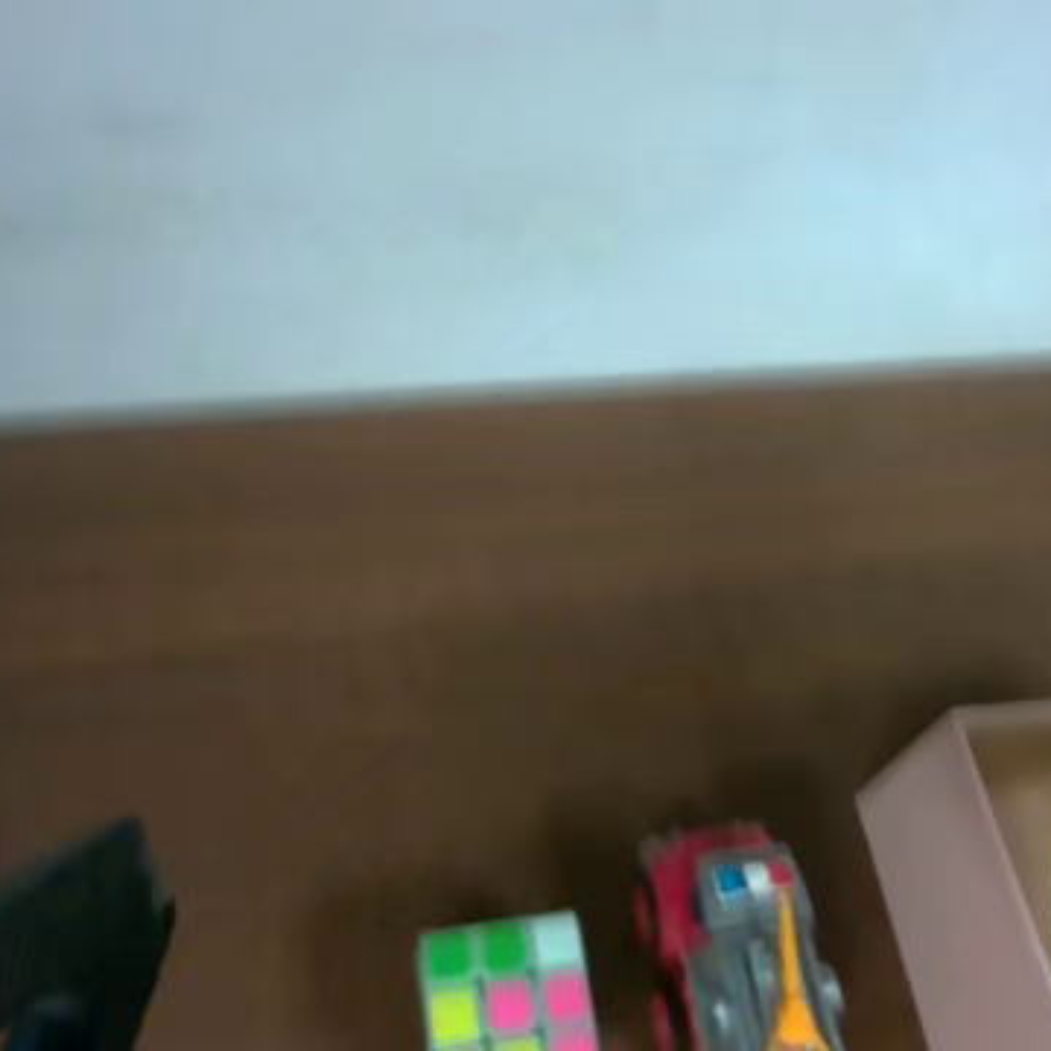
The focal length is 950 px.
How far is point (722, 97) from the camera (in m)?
0.452
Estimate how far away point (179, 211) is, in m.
0.429
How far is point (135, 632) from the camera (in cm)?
44.0
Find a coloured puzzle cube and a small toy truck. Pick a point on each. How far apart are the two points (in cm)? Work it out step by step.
Coloured puzzle cube: at (497, 967), depth ≈ 33.1 cm
Small toy truck: at (751, 996), depth ≈ 32.7 cm
Gap across the image ≈ 8.9 cm
Depth gap = 33.1 - 32.7 = 0.4 cm
Distance = sqrt(gap across the image^2 + depth gap^2) = sqrt(8.9^2 + 0.4^2) = 8.9 cm
